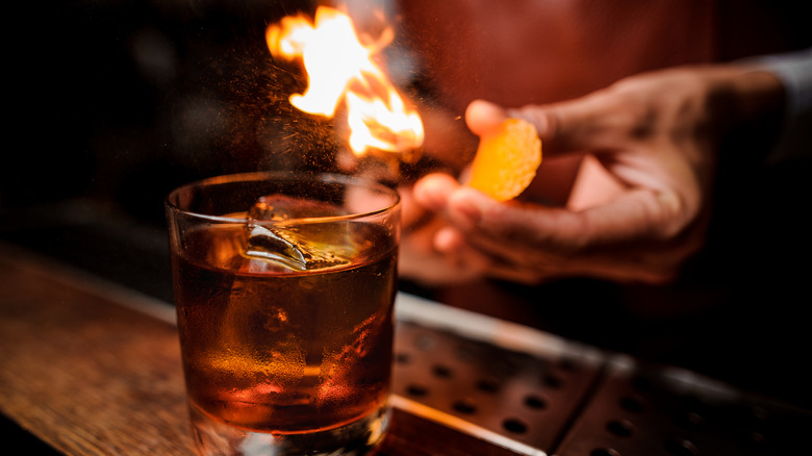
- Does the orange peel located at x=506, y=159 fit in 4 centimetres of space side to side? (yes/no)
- Yes
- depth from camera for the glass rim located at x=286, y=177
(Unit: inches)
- It's roughly 9.6 inches from the lens.
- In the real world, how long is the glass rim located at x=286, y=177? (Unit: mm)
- 86 millimetres or so.
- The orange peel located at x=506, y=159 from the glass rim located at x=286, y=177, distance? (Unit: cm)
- ~9.3 centimetres
